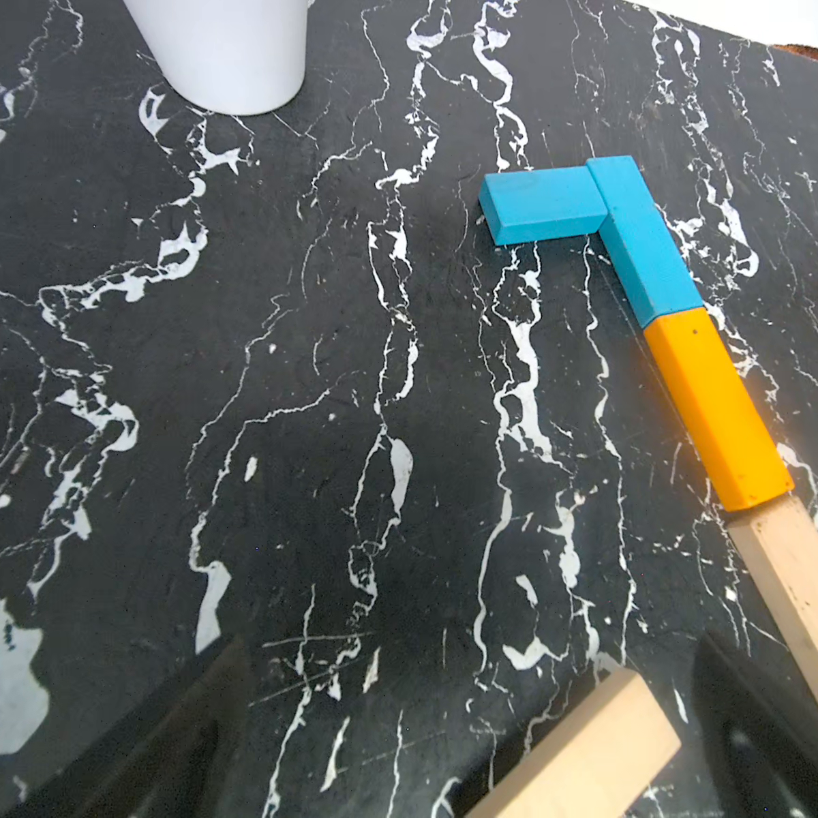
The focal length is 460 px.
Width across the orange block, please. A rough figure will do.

3 centimetres.

